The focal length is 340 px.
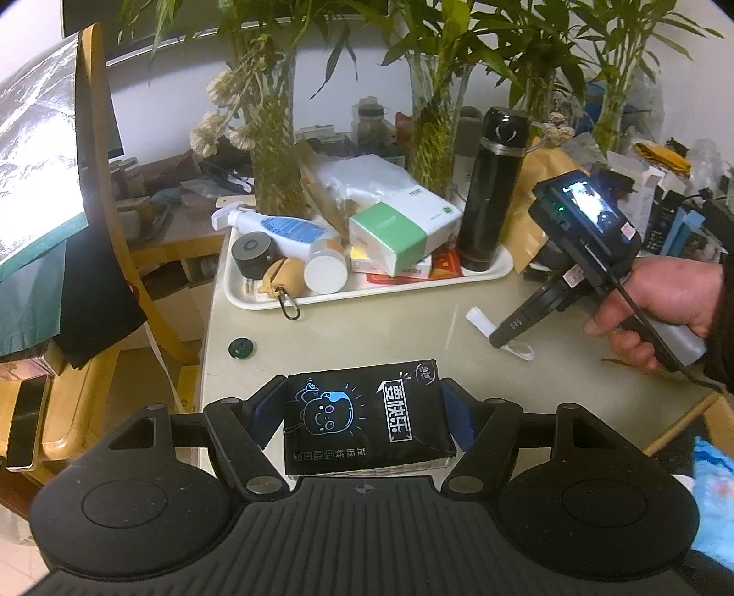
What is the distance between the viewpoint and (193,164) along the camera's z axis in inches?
31.83

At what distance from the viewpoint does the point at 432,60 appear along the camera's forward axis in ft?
1.269

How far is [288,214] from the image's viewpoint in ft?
1.677

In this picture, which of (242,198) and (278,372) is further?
(242,198)

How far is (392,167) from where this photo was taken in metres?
0.538

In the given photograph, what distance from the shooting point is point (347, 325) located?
1.364 feet

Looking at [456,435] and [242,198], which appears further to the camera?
[242,198]

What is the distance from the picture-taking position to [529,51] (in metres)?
0.408

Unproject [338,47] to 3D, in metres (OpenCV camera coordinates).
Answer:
(-0.037, -0.385, 0.401)

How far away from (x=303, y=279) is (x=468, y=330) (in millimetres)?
214

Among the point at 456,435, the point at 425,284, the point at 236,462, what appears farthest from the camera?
the point at 425,284

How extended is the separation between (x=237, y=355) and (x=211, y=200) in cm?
44.4

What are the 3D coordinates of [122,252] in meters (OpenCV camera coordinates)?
(-0.452, -0.099, 0.518)

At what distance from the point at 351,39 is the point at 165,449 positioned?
1043mm

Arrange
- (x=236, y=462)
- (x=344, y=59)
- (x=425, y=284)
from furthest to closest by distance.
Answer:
(x=344, y=59) > (x=425, y=284) > (x=236, y=462)

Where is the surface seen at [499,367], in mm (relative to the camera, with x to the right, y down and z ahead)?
(160, 73, 374)

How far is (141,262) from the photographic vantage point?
2.229ft

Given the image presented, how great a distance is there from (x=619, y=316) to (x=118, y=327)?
0.635 m

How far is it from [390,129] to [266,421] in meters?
0.853

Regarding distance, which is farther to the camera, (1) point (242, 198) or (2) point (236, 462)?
(1) point (242, 198)

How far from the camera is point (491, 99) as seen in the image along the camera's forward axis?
2.926 feet

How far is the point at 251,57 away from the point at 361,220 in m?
0.240

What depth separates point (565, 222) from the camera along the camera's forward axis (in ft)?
0.663
